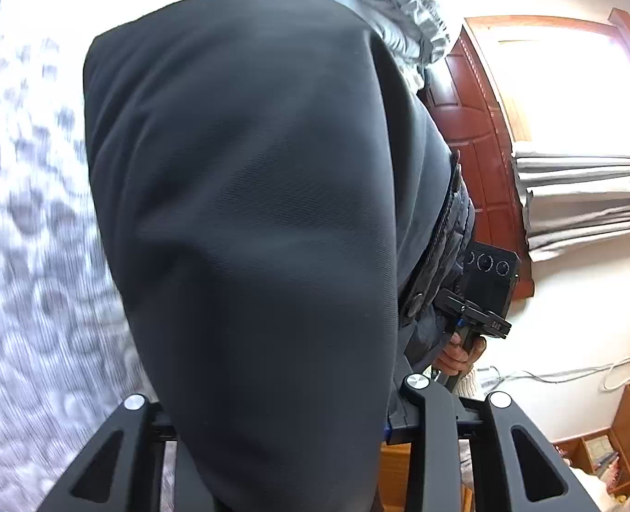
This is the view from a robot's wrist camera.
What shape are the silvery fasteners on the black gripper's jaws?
Round

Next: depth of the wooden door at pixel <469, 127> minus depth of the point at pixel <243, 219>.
It's 110.6 cm deeper.

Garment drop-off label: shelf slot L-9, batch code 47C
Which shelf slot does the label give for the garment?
Slot L-9

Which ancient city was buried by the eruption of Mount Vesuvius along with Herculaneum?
Pompeii

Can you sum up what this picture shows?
A sideways view of a room where a gripper is up against a large dark garment, with a patterned grey and white surface on one side and a hand holding a device on the other.

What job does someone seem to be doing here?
Someone seems to be handling a dark piece of clothing with hand-held grippers.

